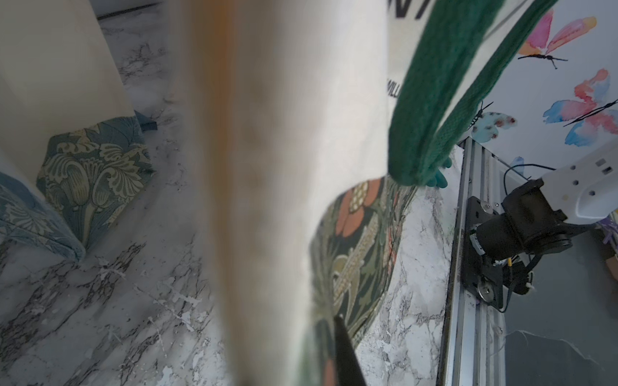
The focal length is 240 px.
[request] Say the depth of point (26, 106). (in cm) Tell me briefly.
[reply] From the viewpoint of this photo, point (26, 106) is 17.2 cm away.
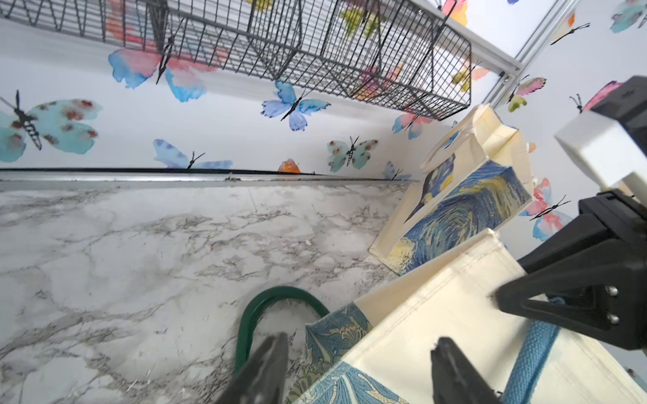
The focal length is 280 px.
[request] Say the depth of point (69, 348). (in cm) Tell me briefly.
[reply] From the viewpoint of this photo, point (69, 348) is 33.1 cm away.
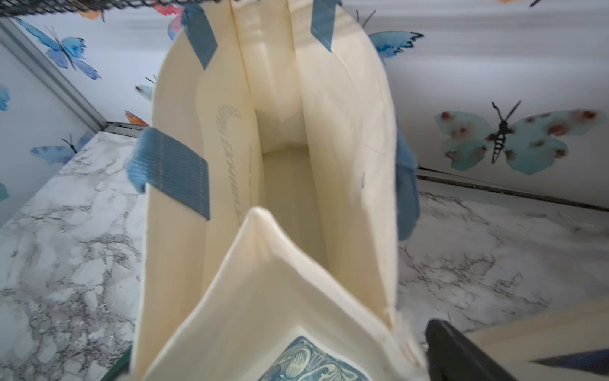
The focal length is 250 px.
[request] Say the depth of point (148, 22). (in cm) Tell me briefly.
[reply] From the viewpoint of this photo, point (148, 22) is 36.9 cm away.
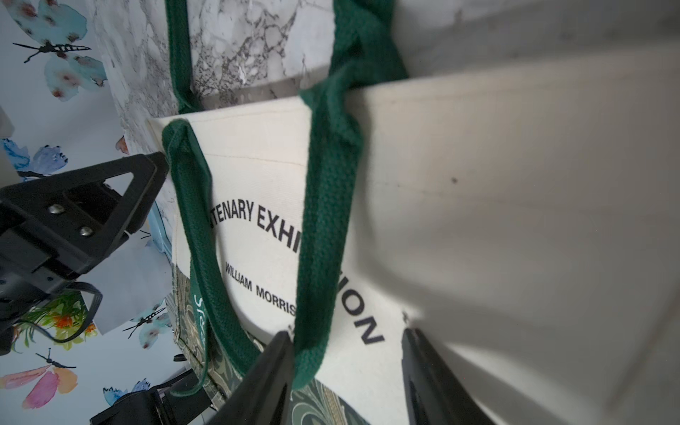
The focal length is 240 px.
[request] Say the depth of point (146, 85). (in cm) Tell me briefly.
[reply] From the viewpoint of this photo, point (146, 85) is 26.6 cm away.
